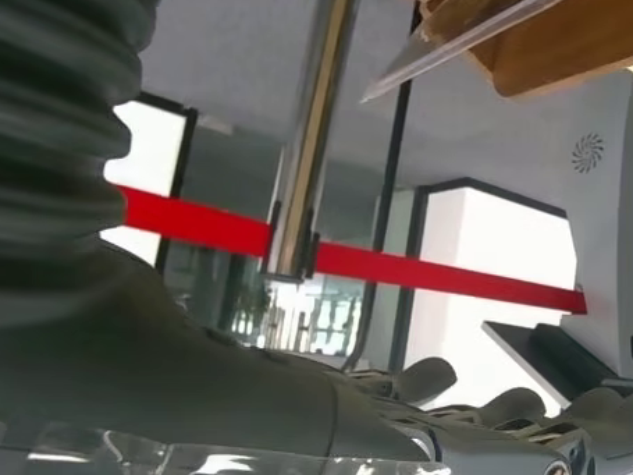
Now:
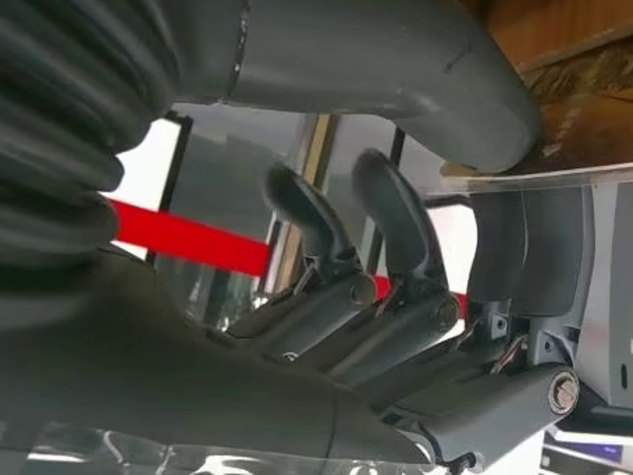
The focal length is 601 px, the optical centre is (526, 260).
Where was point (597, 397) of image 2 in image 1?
[607, 369]
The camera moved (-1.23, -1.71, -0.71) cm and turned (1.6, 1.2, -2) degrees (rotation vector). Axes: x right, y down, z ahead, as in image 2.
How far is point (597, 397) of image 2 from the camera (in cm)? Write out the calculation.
Match in image 1: (607, 369)
Lens distortion: small
Without the rotation = (607, 369) rotated by (-1.6, -1.2, 2) degrees = (590, 389)
Disparity in y = 389 − 397 = -8 px, too small to triangulate
Depth by eye ≈ 109.2 cm
